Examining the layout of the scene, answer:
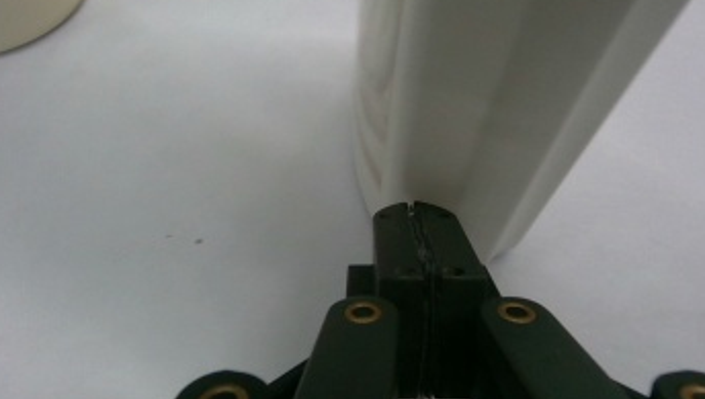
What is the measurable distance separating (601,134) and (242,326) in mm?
137

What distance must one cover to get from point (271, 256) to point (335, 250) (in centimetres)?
1.9

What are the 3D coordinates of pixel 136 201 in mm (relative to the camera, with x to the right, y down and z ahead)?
(-67, 1, 141)

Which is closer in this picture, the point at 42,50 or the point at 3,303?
the point at 3,303

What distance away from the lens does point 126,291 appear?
0.126m

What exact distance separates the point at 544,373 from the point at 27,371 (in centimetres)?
12.4

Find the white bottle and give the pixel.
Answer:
(511, 93)

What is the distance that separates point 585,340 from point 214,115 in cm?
13.8

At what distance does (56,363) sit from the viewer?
0.379ft

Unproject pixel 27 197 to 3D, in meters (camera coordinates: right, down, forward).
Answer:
(-0.100, -0.001, 0.141)

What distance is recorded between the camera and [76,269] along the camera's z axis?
0.423 feet

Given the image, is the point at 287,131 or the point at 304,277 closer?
the point at 304,277

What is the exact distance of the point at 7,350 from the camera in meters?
0.117

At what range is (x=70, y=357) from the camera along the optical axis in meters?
0.116

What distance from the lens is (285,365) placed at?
4.55 inches

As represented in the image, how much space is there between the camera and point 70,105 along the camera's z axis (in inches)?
6.32

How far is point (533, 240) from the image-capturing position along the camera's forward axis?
0.135 metres

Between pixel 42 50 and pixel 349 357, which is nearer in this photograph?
pixel 349 357
